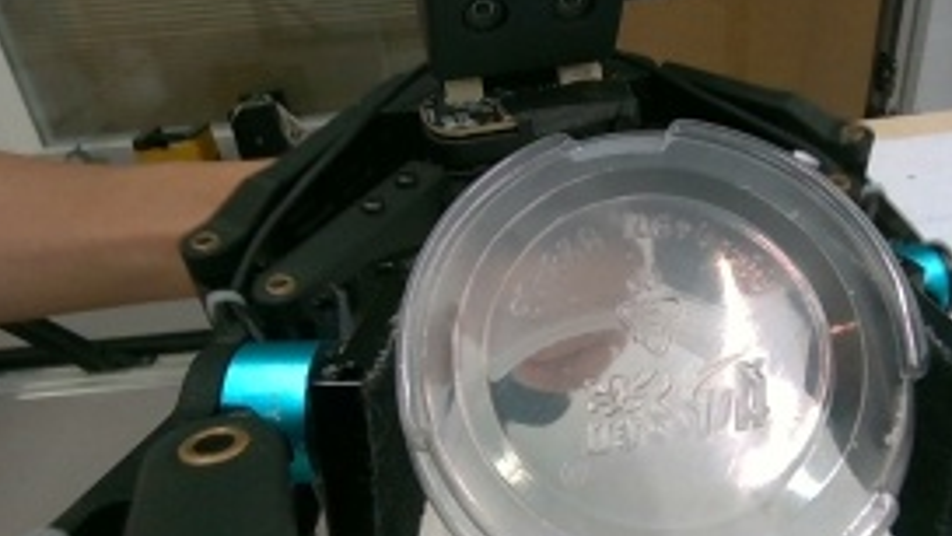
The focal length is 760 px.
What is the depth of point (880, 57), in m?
2.00
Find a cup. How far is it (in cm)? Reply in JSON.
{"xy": [659, 373], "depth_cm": 7.9}
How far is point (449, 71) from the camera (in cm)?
16.9
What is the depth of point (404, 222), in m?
0.15
